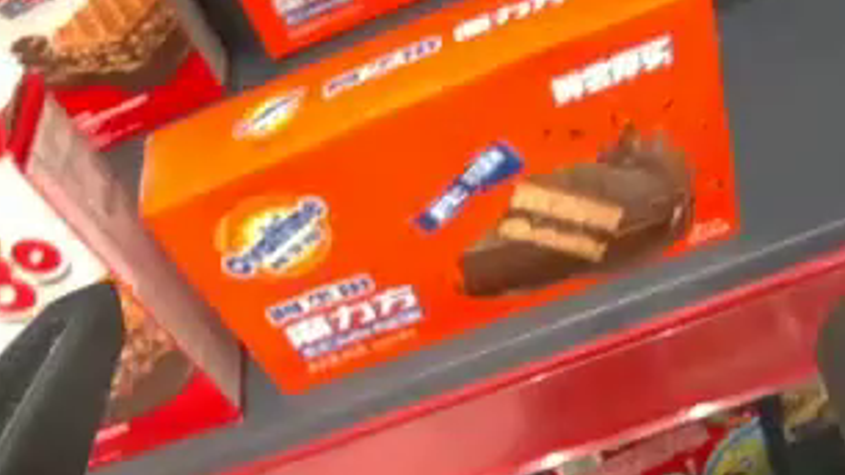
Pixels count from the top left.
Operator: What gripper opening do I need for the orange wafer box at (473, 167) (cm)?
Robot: 11.2 centimeters
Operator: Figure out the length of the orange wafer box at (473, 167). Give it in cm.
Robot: 18.5 centimeters
